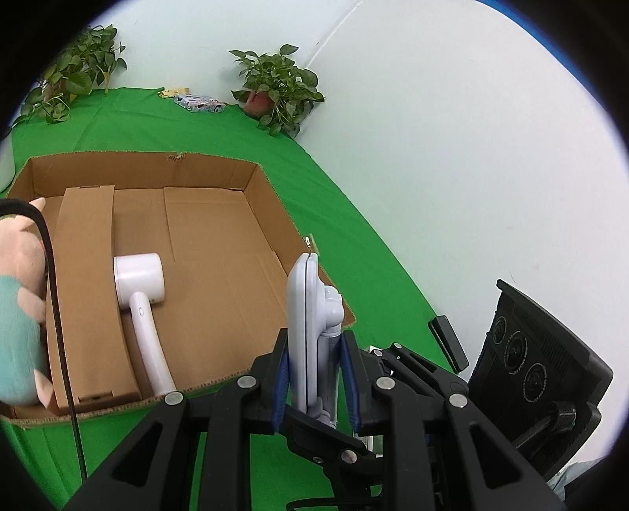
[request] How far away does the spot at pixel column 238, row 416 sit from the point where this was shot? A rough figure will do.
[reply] Roughly 6 cm.
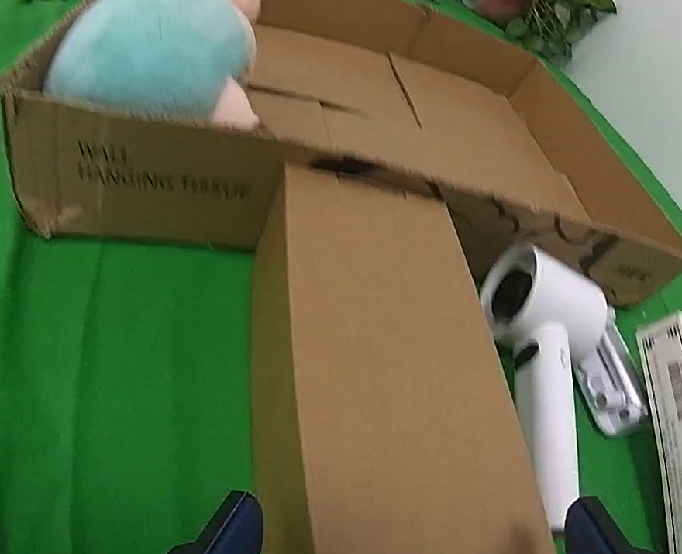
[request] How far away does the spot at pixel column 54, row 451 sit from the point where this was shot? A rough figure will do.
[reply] Roughly 14 cm.
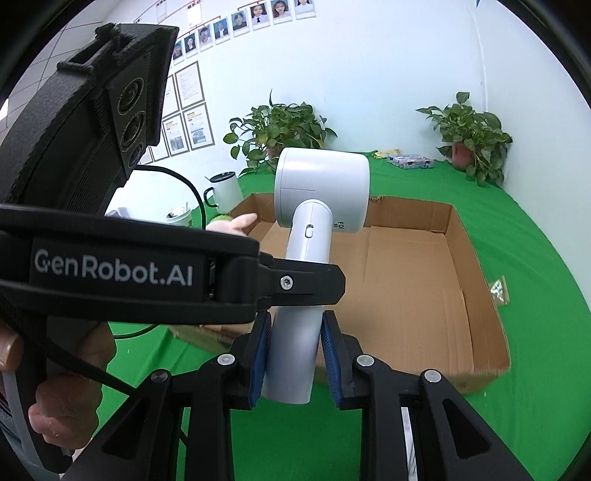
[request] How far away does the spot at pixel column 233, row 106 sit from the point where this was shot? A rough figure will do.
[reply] Roughly 121 cm.
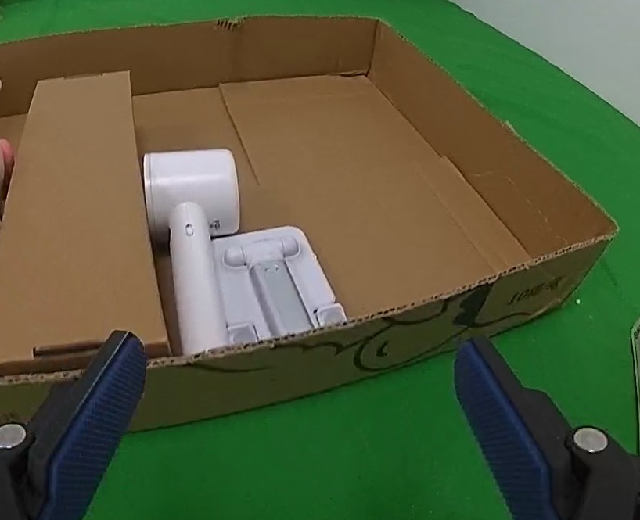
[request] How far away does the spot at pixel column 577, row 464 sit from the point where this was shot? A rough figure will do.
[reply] Roughly 7 cm.
